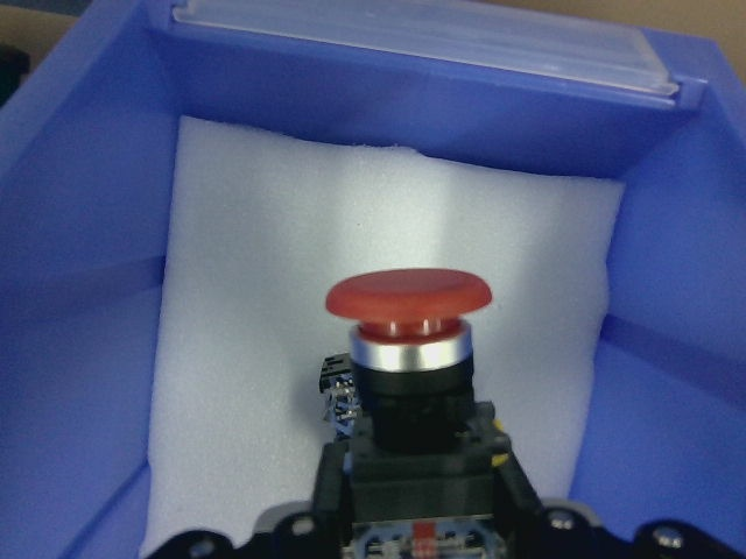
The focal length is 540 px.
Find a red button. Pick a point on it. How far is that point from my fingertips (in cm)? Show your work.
Where the fingertips would meet: at (415, 474), depth ≈ 16.0 cm
Red button: at (408, 296), depth ≈ 14.0 cm
Forward = object depth - fingertip depth = 14.0 - 16.0 = -2.0 cm
Right of the fingertips ≈ -0.3 cm
Down from the fingertips ≈ -5.3 cm
Total distance = √(forward² + right² + down²) = √((-2.0)² + (-0.3)² + (-5.3)²) = 5.7 cm
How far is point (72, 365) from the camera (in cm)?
14.7
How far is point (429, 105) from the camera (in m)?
0.18
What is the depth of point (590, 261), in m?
0.21
